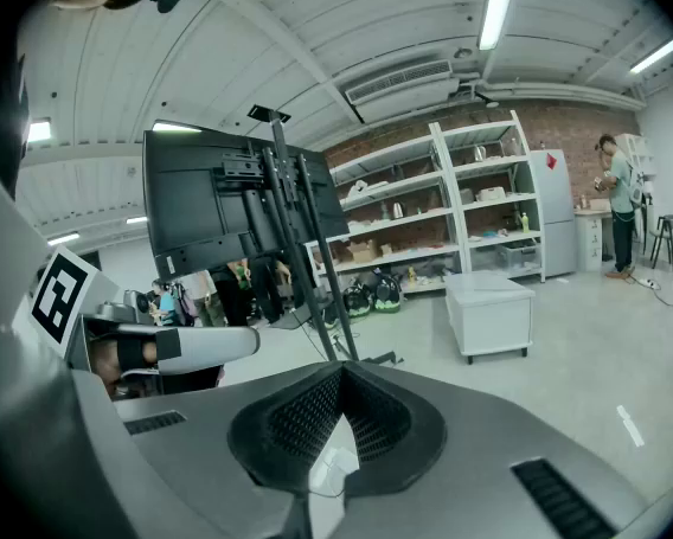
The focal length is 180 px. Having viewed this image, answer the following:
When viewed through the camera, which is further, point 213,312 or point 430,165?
point 430,165

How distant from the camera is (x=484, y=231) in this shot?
6.726ft

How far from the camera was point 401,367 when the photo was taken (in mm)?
1140

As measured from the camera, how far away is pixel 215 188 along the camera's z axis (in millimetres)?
687

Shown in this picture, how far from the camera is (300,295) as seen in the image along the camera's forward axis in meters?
2.77

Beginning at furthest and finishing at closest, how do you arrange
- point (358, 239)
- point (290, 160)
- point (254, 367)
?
point (358, 239), point (254, 367), point (290, 160)

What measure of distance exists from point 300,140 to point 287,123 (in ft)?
1.67

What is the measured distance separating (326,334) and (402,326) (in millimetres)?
1069

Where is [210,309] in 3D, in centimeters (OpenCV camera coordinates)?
(-142.8, 44.7, 179.9)

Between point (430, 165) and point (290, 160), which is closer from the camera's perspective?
point (290, 160)

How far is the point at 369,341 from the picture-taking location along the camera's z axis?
1.58 meters

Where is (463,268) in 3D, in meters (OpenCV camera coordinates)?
(1.438, -0.017, 1.762)

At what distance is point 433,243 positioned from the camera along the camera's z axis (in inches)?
95.38

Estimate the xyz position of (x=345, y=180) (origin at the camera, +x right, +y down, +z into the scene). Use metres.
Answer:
(0.129, -1.411, 2.689)

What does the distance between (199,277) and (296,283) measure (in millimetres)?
1378

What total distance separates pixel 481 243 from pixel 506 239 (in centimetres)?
30.1

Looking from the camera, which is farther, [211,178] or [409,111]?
[409,111]

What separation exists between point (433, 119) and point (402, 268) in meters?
2.30

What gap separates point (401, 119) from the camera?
2.10 metres

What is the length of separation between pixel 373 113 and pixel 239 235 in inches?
98.05

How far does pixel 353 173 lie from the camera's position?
2417 mm

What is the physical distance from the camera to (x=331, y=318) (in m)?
1.96

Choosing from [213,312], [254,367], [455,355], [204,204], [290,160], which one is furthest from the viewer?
[213,312]
